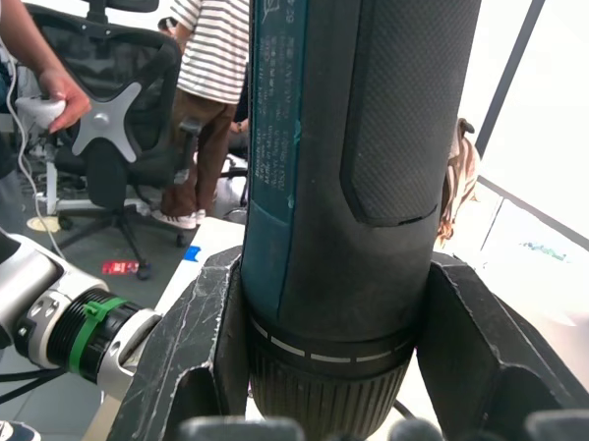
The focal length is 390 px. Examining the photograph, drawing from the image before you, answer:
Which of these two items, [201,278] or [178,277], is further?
[178,277]

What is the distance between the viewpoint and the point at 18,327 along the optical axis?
0.26 metres

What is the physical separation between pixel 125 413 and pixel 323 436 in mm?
48

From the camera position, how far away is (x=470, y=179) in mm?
1143

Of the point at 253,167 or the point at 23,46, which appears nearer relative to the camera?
the point at 253,167

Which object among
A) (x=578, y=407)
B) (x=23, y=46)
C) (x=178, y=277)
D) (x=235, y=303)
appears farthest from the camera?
(x=23, y=46)

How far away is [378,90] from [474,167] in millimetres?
1203

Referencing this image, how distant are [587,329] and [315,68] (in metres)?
0.73

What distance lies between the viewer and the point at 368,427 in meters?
0.09

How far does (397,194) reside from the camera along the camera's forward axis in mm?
61

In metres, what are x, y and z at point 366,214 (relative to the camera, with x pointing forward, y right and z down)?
(0.061, 0.011, -0.001)

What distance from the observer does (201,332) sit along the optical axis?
6.2 centimetres

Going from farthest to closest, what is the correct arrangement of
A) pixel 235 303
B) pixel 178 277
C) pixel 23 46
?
1. pixel 23 46
2. pixel 178 277
3. pixel 235 303

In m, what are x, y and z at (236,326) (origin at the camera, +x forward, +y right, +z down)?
(0.071, -0.011, 0.019)

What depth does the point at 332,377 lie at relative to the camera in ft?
0.24

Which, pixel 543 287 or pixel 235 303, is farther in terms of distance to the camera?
pixel 543 287

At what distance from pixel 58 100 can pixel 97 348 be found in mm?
553

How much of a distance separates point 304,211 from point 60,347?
26.5cm

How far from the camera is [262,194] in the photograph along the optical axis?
0.217ft

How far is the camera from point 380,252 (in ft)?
0.21

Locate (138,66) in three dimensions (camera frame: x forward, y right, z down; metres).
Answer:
(1.231, -0.499, -0.494)

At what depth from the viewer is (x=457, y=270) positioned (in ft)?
0.25
